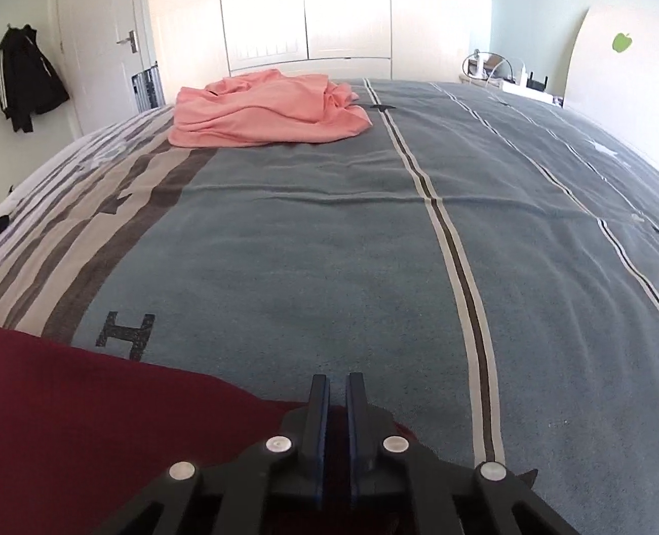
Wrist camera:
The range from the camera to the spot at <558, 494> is 3.2 inches.
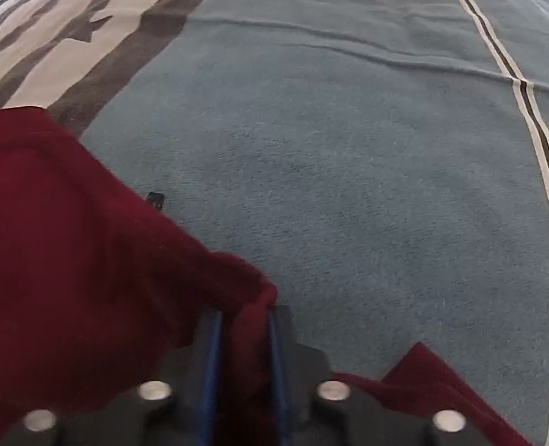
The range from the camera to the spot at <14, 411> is 3.8 inches.
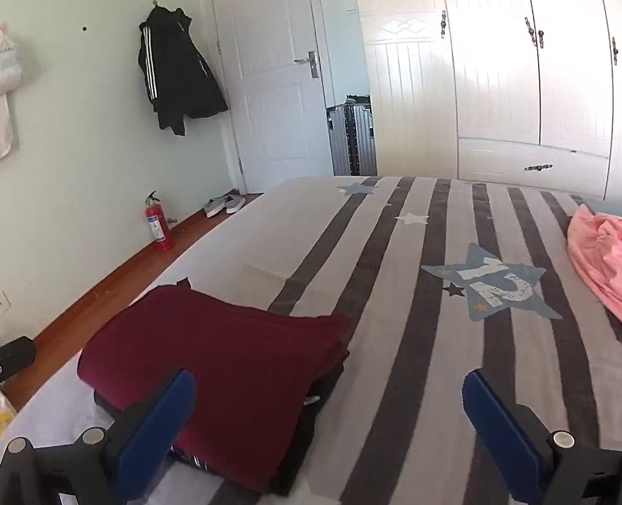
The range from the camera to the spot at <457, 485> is 7.7 inches.
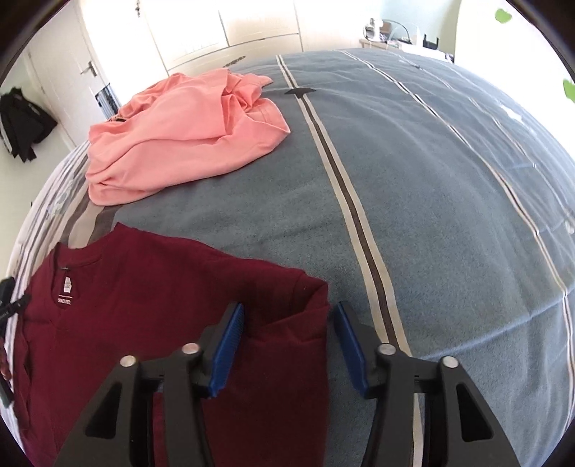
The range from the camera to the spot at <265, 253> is 5.6 inches.
